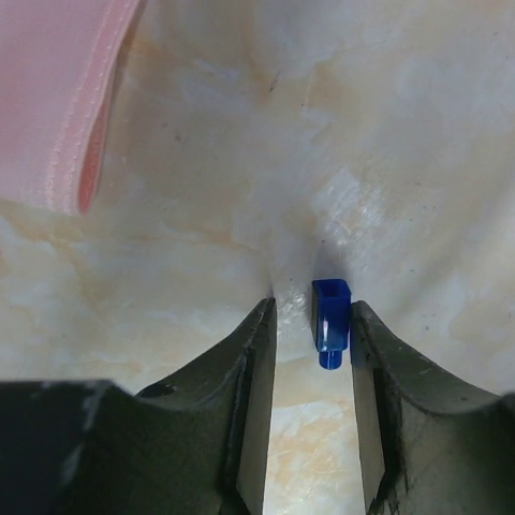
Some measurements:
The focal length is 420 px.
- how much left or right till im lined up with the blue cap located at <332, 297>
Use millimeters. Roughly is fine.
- 6 mm to the right
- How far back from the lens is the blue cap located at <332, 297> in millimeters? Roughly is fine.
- about 144 mm
